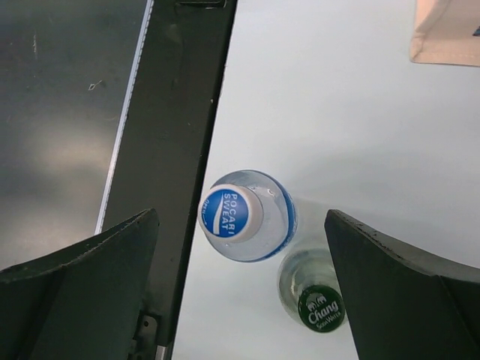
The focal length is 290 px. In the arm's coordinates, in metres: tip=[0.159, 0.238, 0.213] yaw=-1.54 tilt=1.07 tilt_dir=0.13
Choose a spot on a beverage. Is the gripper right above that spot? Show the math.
Beverage: at (247, 214)
Where the gripper would land: (240, 214)
Gap right in the image ~ 0.005 m
Gap up in the image ~ 0.000 m
Image right, in the arm's axes = (cos(yaw), sin(yaw)) = (cos(-1.54), sin(-1.54)) = (0.031, -1.000)
Image up, in the arm's axes = (-sin(yaw), cos(yaw)) = (1.000, 0.031)
Move = gap right * image right + gap up * image up = 0.005 * (0.031, -1.000) + 0.000 * (1.000, 0.031) = (0.000, -0.005) m
Target = tip + move = (0.159, 0.238) + (0.000, -0.005) = (0.159, 0.233) m
Length of the move = sqrt(0.000**2 + (-0.005)**2) = 0.005 m
Lined up (within 0.02 m)? 0.005 < 0.02, so yes
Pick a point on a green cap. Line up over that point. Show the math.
Green cap: at (320, 304)
Where the gripper would land: (240, 214)
Gap right in the image ~ 0.040 m
Gap up in the image ~ -0.050 m
Image right, in the arm's axes = (cos(yaw), sin(yaw)) = (cos(-1.54), sin(-1.54)) = (0.031, -1.000)
Image up, in the arm's axes = (-sin(yaw), cos(yaw)) = (1.000, 0.031)
Move = gap right * image right + gap up * image up = 0.040 * (0.031, -1.000) + (-0.050) * (1.000, 0.031) = (-0.049, -0.042) m
Target = tip + move = (0.159, 0.238) + (-0.049, -0.042) = (0.110, 0.196) m
Length of the move = sqrt((-0.049)**2 + (-0.042)**2) = 0.065 m
Lined up already (within 0.02 m)? 0.065 >= 0.02, so no
